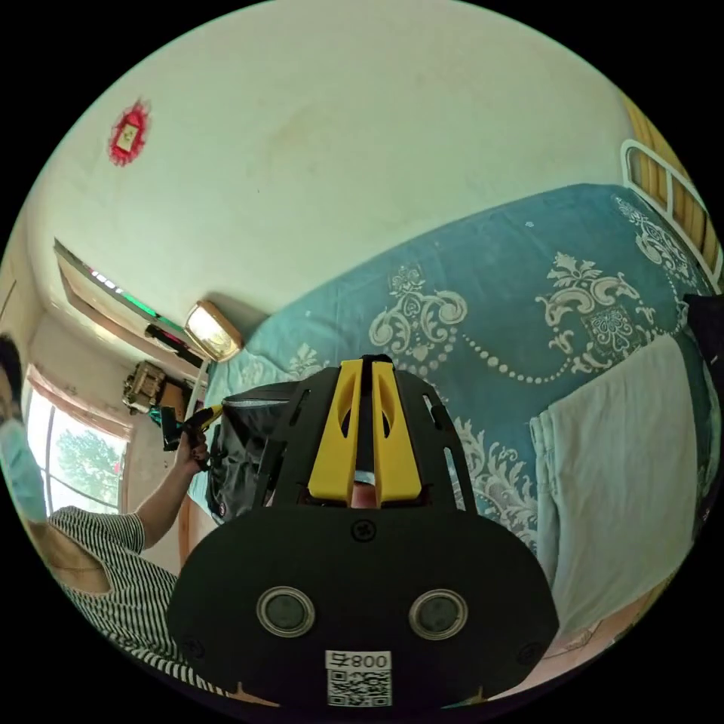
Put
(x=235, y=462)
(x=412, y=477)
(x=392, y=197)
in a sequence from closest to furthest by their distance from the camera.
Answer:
(x=412, y=477), (x=392, y=197), (x=235, y=462)

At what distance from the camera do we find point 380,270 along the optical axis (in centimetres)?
64.2

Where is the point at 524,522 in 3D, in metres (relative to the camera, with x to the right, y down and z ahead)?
(0.253, 0.238, 0.224)

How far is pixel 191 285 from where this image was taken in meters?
0.85

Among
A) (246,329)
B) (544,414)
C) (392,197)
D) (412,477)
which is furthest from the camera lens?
(246,329)

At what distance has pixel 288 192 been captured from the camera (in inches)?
19.82

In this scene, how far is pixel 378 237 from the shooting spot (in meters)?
0.64

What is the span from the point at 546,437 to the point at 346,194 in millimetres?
758

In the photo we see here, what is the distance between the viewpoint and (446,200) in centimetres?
49.1

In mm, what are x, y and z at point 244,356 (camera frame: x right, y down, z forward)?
(-635, -77, 1034)

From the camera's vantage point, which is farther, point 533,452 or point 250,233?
point 250,233

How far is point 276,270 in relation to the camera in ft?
2.58

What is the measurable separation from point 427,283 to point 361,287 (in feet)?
0.76

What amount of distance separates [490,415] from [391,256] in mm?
565

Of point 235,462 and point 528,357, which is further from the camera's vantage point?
point 235,462

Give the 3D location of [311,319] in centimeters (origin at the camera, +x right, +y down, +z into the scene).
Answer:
(-19.0, -18.9, 75.8)

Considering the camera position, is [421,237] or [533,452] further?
[421,237]

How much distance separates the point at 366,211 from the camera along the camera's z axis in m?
0.56

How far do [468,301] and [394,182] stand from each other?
16.29 inches

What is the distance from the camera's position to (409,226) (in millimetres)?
587

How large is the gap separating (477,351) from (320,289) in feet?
2.12

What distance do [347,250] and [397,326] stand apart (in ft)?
1.27

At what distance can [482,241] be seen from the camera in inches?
18.02
